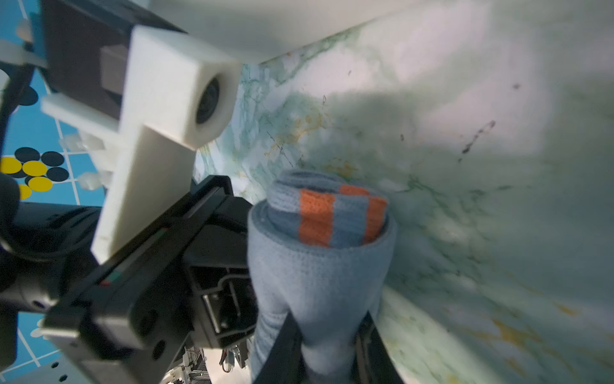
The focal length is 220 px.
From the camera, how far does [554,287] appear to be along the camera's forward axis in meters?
0.063

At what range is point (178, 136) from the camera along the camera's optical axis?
7.1cm

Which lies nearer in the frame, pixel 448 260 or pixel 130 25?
pixel 130 25

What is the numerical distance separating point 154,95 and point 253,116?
121 millimetres

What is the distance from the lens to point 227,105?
93 mm

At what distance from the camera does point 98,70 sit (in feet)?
0.208

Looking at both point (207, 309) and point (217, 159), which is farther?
point (217, 159)

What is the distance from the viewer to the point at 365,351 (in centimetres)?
6.4

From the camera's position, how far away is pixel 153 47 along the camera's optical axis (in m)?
0.061

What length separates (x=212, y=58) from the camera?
2.77 inches

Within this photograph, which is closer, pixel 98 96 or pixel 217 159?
pixel 98 96

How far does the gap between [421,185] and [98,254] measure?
13.3cm

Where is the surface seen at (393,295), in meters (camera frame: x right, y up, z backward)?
(0.035, -0.050, -0.106)

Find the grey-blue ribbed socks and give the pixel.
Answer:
(319, 272)

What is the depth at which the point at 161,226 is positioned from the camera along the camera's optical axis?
104 millimetres

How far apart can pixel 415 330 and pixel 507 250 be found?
57mm

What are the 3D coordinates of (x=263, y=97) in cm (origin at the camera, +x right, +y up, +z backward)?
(-4.6, 6.5, -16.5)

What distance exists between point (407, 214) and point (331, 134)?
0.056 metres
